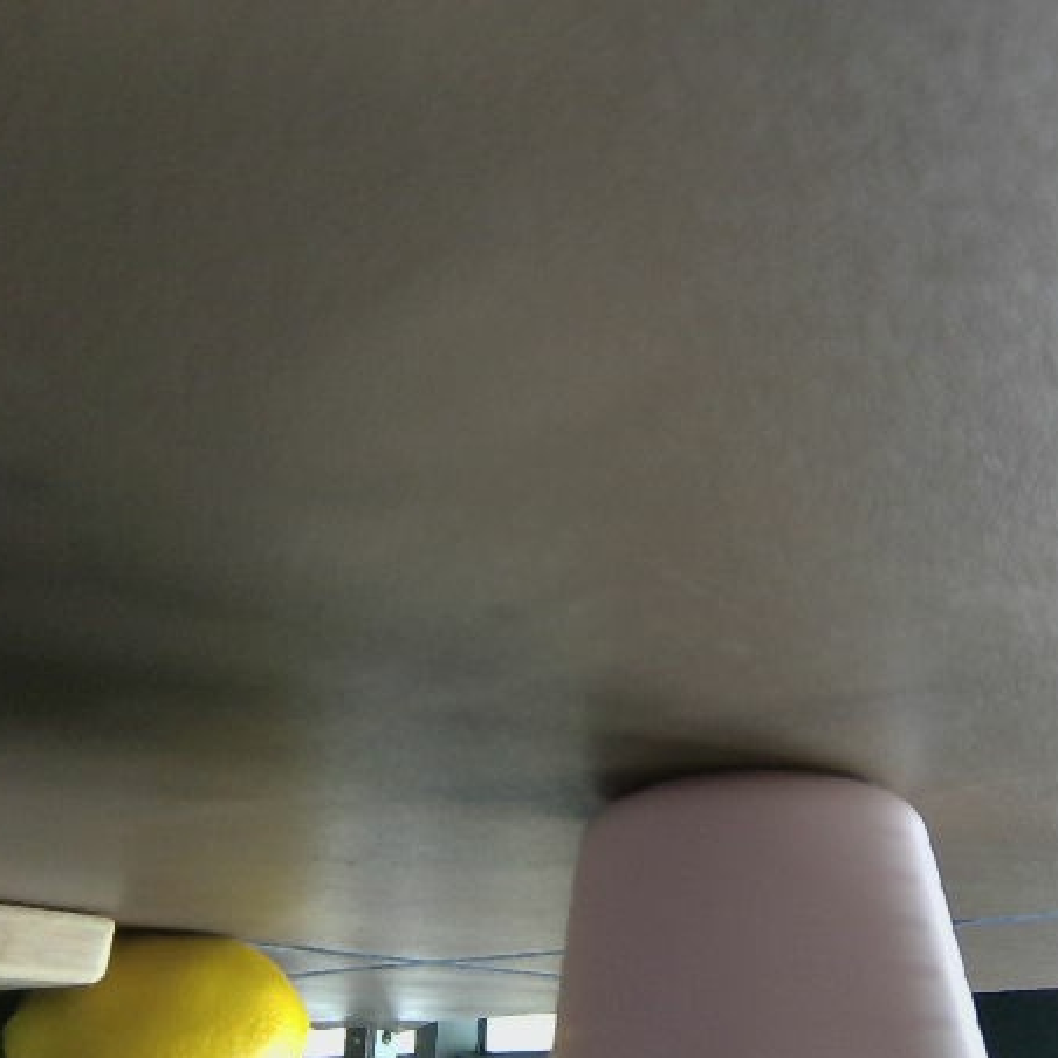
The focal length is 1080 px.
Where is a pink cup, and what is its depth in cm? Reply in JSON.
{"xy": [766, 972], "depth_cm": 14.1}
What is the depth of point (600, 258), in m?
0.062
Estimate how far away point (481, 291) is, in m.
0.064
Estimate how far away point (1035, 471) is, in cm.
8.5
